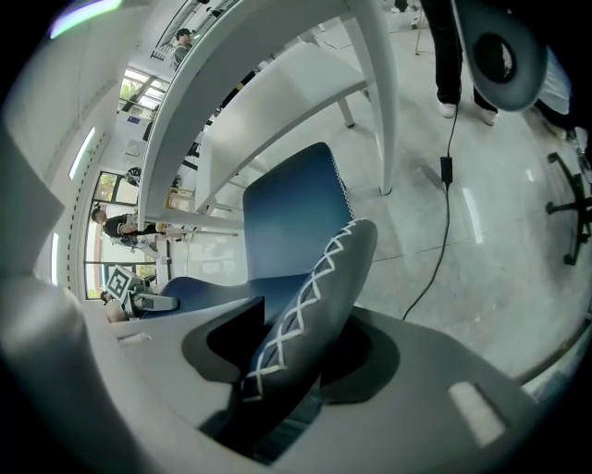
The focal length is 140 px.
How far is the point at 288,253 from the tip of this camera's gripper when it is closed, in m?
0.24

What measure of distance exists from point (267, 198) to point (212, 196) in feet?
0.65

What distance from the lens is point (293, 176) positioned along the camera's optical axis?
41.7 cm

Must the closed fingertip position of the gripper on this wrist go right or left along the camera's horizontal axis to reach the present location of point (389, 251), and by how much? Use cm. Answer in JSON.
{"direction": "right", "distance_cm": 47.5}

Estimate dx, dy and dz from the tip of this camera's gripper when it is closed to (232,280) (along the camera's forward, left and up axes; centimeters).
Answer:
(120.7, 61.8, -40.6)

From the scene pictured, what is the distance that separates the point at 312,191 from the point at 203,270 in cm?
203.7

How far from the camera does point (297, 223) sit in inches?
15.49

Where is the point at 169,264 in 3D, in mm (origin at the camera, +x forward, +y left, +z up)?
(3149, 3526, -813)

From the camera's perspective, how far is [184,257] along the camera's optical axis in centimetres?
235.5

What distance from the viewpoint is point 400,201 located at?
0.58 metres

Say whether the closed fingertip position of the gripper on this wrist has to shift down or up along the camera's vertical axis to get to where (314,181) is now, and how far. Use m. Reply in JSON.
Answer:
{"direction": "up", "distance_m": 0.204}

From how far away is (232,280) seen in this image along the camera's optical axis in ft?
4.31

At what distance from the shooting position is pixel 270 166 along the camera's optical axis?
107.9 cm

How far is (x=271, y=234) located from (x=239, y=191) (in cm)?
108.7

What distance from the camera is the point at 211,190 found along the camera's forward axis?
0.42 meters

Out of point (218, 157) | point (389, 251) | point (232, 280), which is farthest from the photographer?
point (232, 280)

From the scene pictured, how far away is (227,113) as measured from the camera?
17.66 inches

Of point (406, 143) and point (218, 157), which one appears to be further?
point (406, 143)

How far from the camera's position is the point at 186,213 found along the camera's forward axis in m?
0.47

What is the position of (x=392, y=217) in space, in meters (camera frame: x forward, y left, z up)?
(0.607, -0.484, 0.091)

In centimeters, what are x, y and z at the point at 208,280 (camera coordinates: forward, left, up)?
(165.2, 114.4, -59.3)

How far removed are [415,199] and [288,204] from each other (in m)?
0.63

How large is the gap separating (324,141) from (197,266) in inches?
90.77

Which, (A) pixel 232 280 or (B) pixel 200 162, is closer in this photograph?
(B) pixel 200 162

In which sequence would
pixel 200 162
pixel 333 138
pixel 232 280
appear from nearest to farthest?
1. pixel 200 162
2. pixel 333 138
3. pixel 232 280

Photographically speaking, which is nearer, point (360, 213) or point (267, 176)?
point (267, 176)

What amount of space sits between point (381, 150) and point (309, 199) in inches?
9.73
